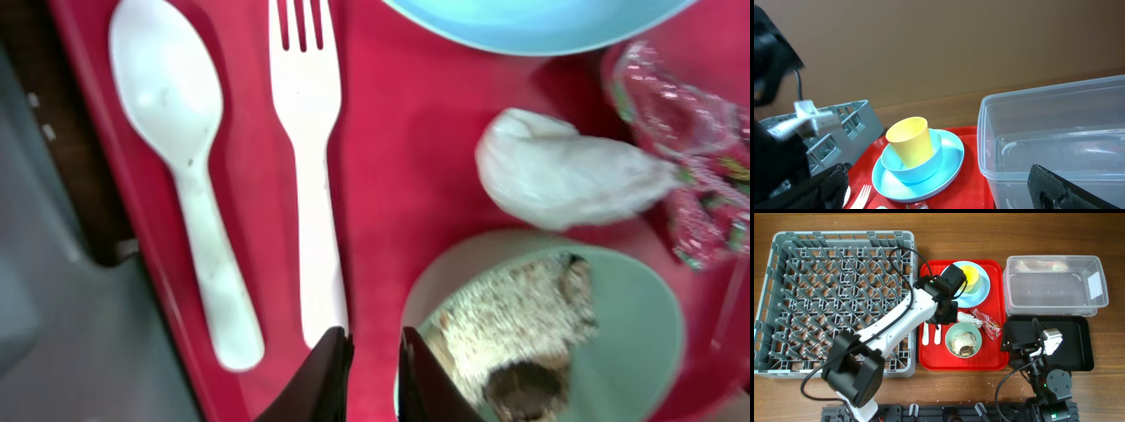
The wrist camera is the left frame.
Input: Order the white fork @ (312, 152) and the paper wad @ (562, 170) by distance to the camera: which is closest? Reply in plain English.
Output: Of the two, the white fork @ (312, 152) and the paper wad @ (562, 170), the one nearest the camera is the paper wad.
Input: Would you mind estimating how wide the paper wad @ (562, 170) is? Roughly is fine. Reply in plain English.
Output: The paper wad @ (562, 170) is approximately 36 mm in width.
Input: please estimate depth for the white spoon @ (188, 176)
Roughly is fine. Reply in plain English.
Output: The white spoon @ (188, 176) has a depth from the camera of 141 mm.
